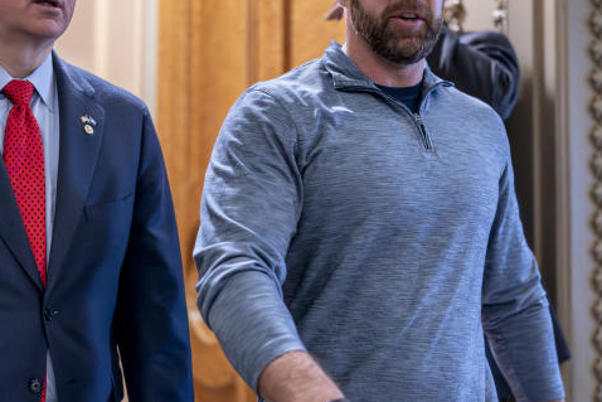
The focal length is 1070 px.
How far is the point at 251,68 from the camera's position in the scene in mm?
3488

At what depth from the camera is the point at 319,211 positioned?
1547 mm

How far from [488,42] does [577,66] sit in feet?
0.71

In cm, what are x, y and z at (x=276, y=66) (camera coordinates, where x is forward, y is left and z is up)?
(335, 8, 42)

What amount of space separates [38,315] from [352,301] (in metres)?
0.46

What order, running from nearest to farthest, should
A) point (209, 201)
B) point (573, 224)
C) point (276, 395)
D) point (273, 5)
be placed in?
point (276, 395), point (209, 201), point (573, 224), point (273, 5)

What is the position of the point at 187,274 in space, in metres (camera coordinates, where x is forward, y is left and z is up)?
(3.91, 0.41, -0.26)

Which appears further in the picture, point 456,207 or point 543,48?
point 543,48

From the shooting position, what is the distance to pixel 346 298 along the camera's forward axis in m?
1.53

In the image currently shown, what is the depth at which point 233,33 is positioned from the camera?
3677 mm

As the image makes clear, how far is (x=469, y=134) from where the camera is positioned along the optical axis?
170cm

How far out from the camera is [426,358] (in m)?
1.53

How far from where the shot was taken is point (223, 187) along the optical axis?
149 cm

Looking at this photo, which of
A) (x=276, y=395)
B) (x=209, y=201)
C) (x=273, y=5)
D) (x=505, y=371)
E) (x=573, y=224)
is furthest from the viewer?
(x=273, y=5)

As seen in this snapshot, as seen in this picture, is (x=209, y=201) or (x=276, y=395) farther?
(x=209, y=201)

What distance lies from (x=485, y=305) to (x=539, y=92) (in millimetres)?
708

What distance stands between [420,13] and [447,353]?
1.68 feet

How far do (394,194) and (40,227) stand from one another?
539 mm

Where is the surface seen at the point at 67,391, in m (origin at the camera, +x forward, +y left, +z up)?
(1.60, 0.34, -0.28)

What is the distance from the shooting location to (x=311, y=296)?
5.14 feet

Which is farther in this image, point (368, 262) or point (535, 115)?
point (535, 115)

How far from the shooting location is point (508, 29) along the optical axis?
96.1 inches

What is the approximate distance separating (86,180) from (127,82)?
2.74 metres
